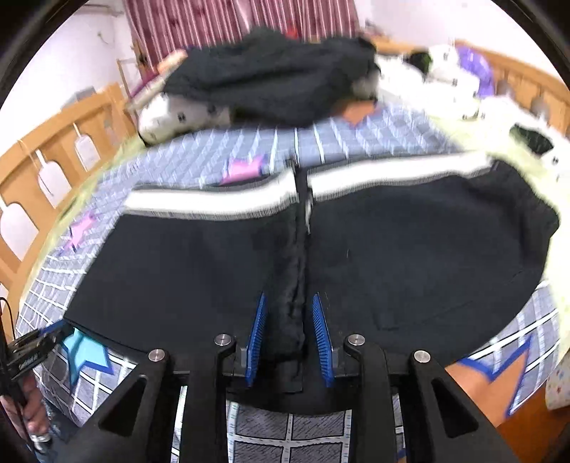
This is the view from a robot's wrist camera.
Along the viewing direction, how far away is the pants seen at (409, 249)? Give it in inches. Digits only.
6.9

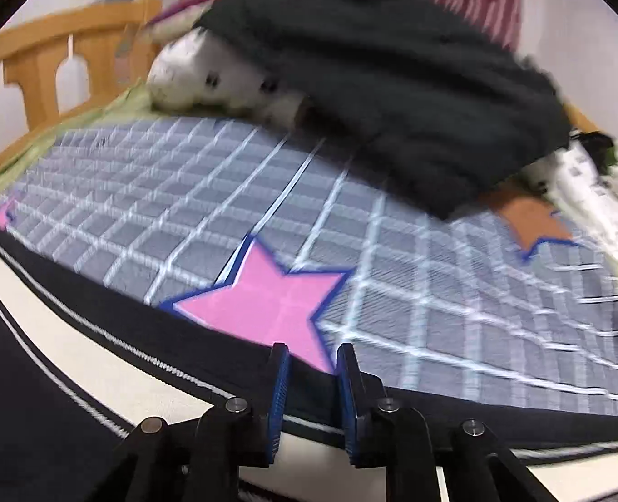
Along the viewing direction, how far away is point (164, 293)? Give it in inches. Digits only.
6.3

